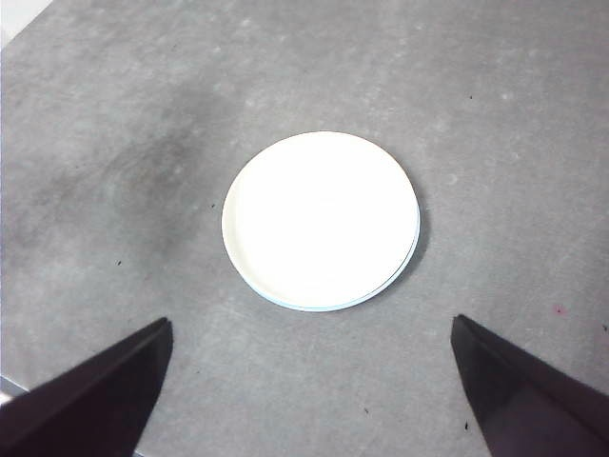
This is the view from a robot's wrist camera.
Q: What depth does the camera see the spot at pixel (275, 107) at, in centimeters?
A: approximately 57.3cm
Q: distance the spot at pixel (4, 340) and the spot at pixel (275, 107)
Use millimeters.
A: approximately 415mm
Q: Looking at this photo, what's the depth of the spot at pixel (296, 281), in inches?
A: approximately 17.1in
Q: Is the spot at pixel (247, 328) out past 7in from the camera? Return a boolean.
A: true
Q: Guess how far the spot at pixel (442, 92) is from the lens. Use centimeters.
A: approximately 53.7cm
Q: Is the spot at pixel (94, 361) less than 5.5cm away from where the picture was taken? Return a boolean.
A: false
